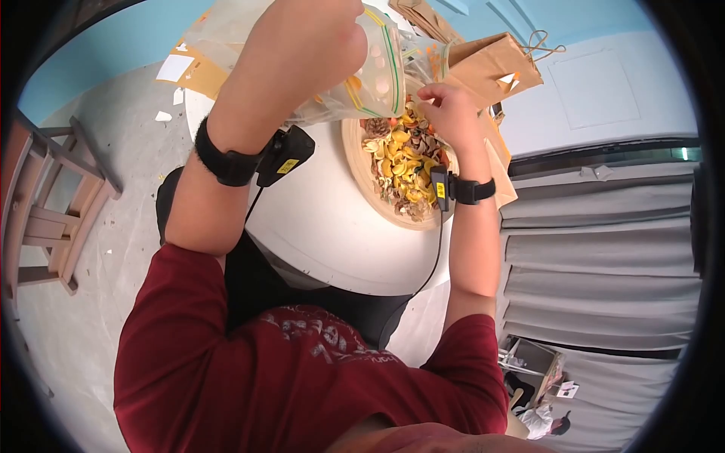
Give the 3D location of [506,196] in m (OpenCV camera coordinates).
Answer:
(0.401, -0.064, 0.513)

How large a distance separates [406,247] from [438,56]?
391 mm

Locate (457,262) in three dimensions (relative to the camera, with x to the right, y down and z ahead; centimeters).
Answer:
(16.4, 6.7, 34.0)

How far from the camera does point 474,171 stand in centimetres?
28.5

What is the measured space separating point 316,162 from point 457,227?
239mm

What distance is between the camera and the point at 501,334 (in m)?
2.054

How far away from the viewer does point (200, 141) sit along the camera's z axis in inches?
5.62

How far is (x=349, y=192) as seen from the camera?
1.198 ft

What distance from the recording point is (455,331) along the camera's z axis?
289 mm

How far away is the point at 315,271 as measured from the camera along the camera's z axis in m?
0.328

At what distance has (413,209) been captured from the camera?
38.2cm

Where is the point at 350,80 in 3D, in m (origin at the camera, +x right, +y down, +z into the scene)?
(-0.003, -0.118, 0.170)

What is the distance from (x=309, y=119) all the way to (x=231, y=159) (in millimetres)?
120

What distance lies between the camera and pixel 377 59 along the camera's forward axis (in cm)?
22.2

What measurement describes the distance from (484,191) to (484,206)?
0.073ft

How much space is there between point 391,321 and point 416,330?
77.9 cm

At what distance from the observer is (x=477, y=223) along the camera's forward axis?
0.299m

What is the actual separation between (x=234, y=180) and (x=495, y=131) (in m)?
0.704
